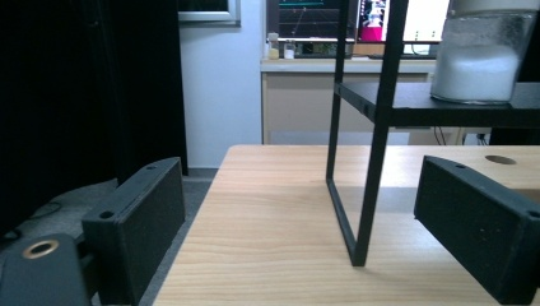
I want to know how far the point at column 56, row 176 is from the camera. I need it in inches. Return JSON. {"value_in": 51.3}
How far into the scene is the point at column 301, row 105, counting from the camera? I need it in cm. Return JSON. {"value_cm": 166.9}
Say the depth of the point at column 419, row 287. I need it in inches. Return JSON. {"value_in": 9.1}
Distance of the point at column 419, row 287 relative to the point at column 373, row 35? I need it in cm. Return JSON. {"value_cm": 196.4}
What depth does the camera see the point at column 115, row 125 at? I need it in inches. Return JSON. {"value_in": 52.0}
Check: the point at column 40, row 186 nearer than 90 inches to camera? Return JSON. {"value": true}
